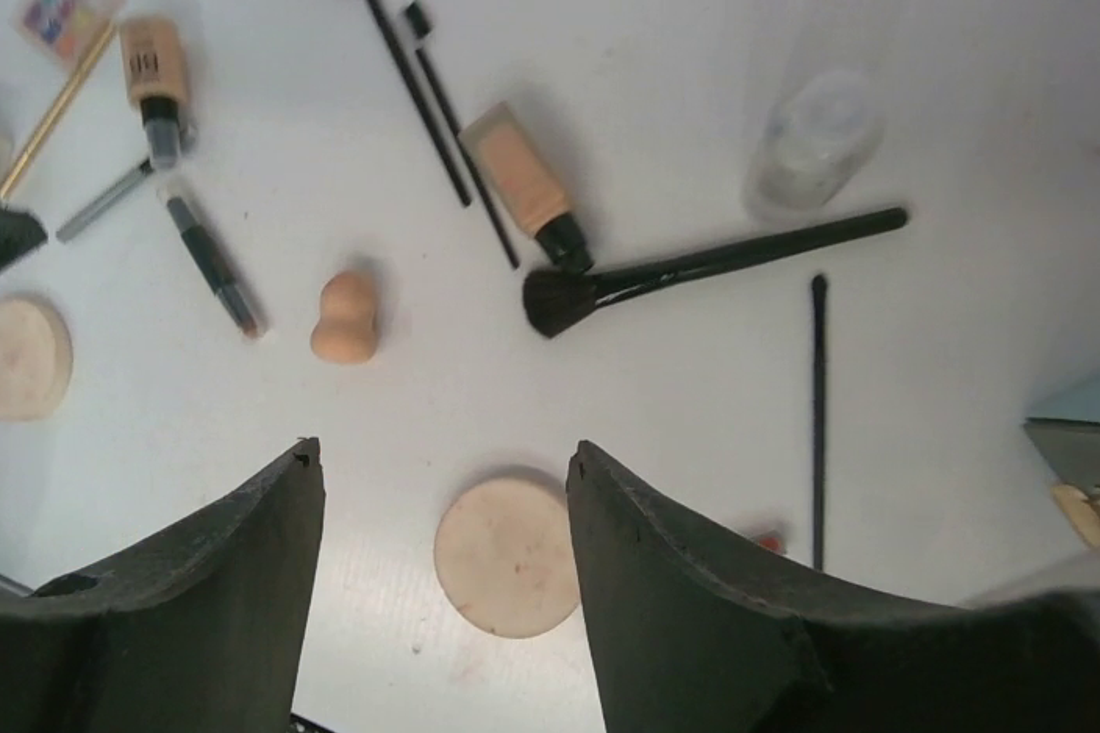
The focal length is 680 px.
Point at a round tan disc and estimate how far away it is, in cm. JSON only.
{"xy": [503, 558], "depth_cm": 37.2}
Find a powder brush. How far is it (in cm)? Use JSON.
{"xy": [564, 297], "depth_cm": 36.1}
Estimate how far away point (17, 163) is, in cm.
49.5
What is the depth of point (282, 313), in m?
0.43
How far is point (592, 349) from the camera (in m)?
0.37
